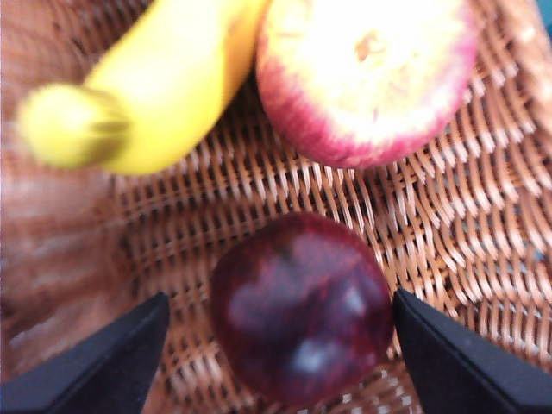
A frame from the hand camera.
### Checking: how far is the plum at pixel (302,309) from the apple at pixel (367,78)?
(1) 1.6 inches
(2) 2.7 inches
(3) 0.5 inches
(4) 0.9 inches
(2)

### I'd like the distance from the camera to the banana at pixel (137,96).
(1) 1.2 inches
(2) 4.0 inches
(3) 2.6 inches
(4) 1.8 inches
(2)

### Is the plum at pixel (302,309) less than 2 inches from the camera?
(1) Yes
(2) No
(2)

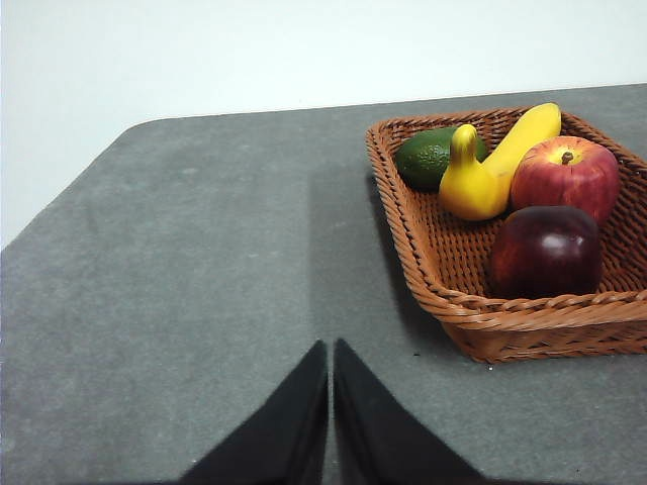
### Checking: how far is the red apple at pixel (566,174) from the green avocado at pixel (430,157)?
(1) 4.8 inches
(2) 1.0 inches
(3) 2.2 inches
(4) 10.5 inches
(1)

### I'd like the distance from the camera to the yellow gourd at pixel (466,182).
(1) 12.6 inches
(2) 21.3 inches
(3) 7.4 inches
(1)

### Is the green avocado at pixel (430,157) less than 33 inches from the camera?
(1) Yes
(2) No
(1)

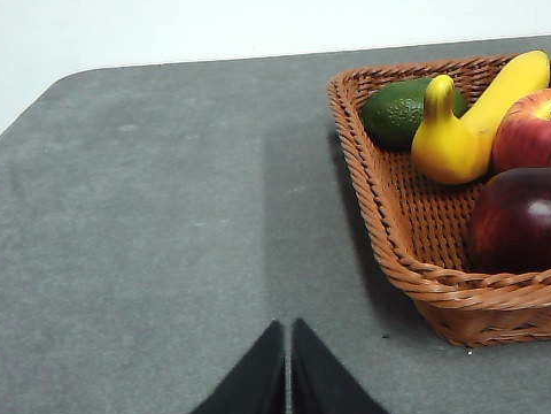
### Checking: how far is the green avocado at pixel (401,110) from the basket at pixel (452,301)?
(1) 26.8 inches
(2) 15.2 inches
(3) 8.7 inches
(3)

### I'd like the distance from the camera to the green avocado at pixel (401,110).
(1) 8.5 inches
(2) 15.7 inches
(2)

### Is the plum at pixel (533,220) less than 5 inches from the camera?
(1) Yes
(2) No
(2)

